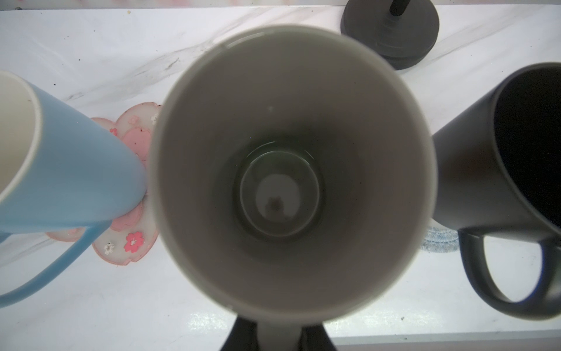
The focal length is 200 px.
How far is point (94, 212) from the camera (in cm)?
14.4
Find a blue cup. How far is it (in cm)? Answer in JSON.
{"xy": [73, 176], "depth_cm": 11.5}
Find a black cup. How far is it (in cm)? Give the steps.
Pixel: (509, 213)
Edge pixels: (497, 87), (497, 309)
Span in the image = 309 - 87 = 222 px
Actual span ≈ 11.5 cm
Distance from the camera = focal length * actual span / span in the image = 200 * 11.5 / 222 = 10.4 cm
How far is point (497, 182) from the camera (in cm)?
9.4
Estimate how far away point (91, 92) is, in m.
0.227
